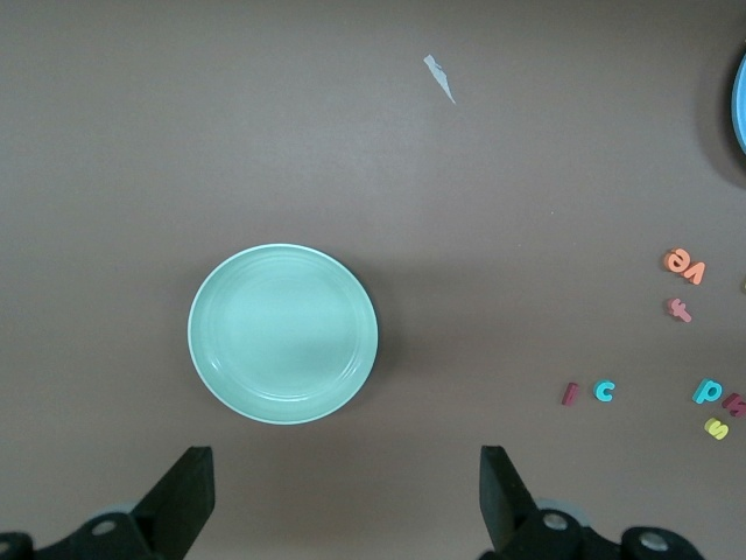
| sideways move to the green plate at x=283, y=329 | 91 millimeters left. |
| fingers to the green plate forward along the approach axis | 329 millimeters. |
